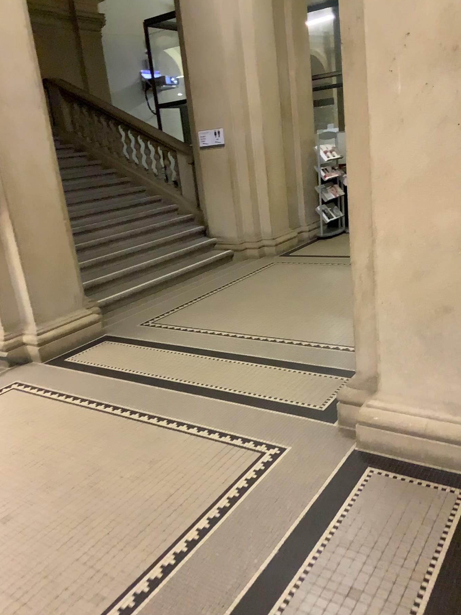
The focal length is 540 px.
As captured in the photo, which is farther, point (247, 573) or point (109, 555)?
point (109, 555)

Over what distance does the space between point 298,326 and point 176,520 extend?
2512 millimetres

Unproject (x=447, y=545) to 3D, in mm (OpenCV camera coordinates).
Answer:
(848, 932, 2120)

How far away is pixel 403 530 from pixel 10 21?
4468mm

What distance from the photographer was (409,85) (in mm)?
2289

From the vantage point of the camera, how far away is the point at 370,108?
247cm

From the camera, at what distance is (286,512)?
7.94 feet

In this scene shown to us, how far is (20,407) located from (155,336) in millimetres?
1483

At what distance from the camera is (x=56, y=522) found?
254 centimetres

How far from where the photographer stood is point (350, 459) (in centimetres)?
279

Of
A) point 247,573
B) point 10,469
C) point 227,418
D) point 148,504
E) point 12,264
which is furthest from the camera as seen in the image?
point 12,264

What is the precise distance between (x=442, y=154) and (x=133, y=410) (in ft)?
7.94

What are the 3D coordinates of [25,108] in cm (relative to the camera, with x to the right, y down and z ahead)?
(-168, -163, 443)

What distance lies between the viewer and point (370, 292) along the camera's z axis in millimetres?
2774

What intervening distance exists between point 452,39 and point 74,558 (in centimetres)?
263

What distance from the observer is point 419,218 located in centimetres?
244

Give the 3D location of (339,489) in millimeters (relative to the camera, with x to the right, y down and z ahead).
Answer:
(514, 855, 2549)

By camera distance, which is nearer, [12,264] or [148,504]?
[148,504]

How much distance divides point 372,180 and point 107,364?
2730 mm

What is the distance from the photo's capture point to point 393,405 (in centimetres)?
279

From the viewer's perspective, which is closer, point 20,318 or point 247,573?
point 247,573

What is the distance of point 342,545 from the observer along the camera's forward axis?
2195 millimetres

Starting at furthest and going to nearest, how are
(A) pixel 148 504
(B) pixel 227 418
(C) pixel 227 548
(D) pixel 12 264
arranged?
(D) pixel 12 264
(B) pixel 227 418
(A) pixel 148 504
(C) pixel 227 548
